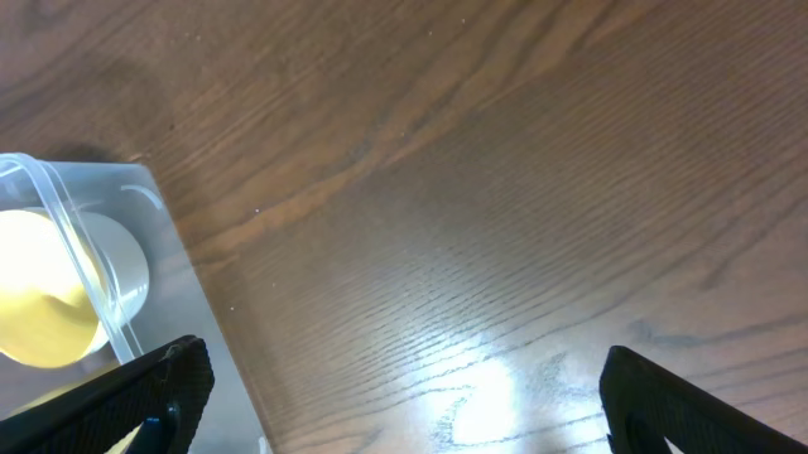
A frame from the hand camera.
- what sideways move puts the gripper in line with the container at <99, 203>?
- Left by 7.9 inches.
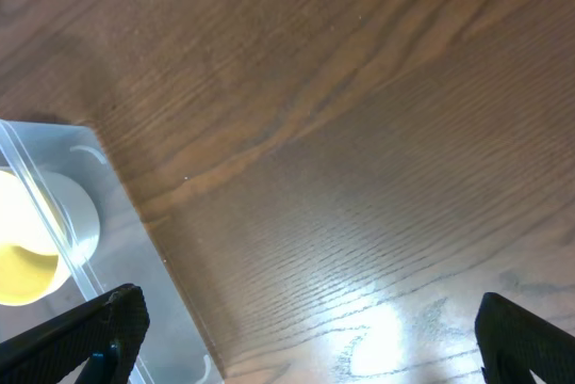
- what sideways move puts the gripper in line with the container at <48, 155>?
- Left by 8.1 inches.
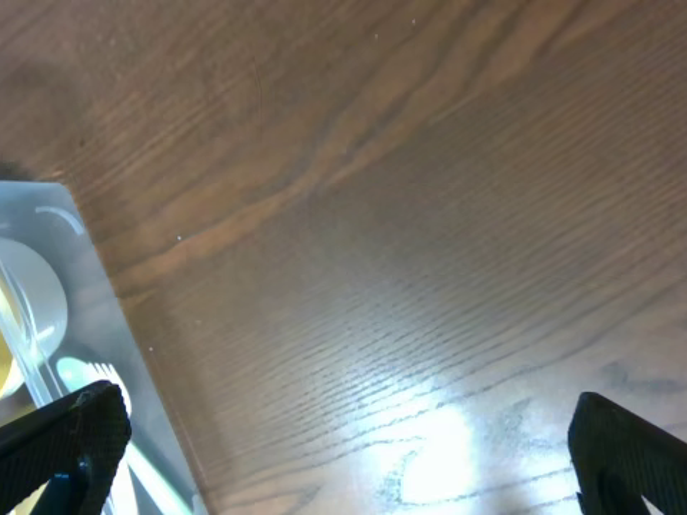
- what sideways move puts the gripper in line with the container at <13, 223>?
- Left by 8.5 inches.
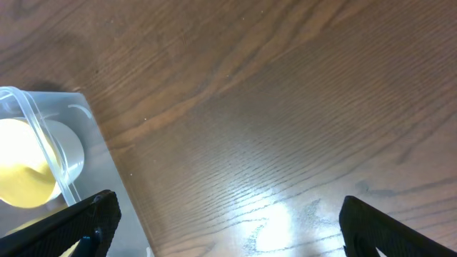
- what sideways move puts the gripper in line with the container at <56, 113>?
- Left by 8.0 inches.
